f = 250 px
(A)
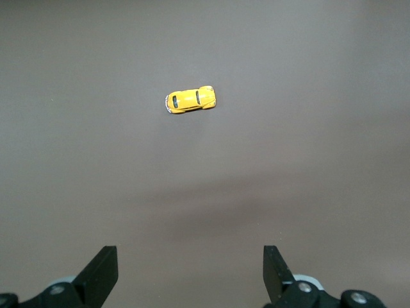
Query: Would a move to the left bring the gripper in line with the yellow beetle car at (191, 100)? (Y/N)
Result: Y
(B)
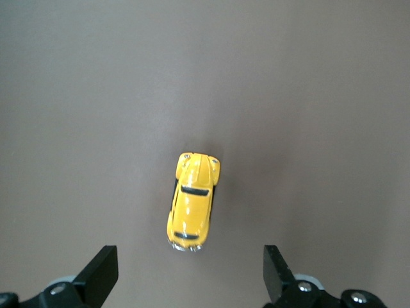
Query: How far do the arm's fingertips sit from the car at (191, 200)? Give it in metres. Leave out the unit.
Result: 0.096
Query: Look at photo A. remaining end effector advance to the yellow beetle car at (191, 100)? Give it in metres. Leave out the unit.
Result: 0.377
